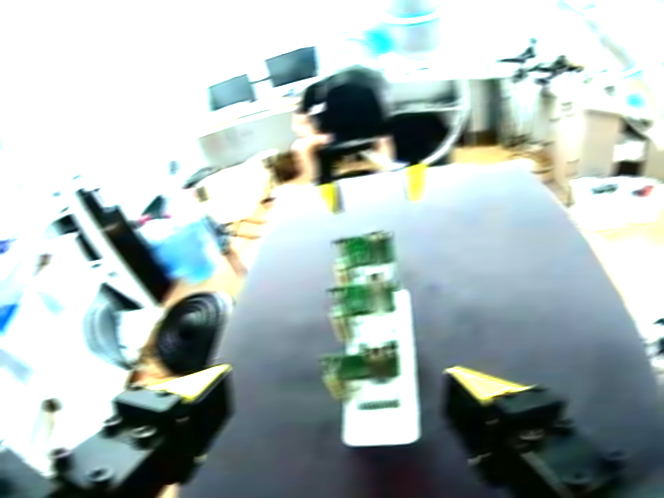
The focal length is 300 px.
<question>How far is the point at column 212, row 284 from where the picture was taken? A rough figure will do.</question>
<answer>181 cm.</answer>
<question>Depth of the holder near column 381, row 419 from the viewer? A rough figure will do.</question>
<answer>30 cm.</answer>
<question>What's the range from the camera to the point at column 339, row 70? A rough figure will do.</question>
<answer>30 cm.</answer>
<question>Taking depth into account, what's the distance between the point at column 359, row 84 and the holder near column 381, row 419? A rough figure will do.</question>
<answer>37 cm.</answer>
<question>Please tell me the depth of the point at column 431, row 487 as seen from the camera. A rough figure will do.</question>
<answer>23 cm.</answer>
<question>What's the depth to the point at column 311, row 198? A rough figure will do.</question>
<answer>75 cm.</answer>
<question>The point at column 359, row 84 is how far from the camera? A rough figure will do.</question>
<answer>29 cm.</answer>
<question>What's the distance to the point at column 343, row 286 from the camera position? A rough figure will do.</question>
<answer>28 cm.</answer>
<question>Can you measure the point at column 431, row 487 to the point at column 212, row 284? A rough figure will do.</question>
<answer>181 cm.</answer>
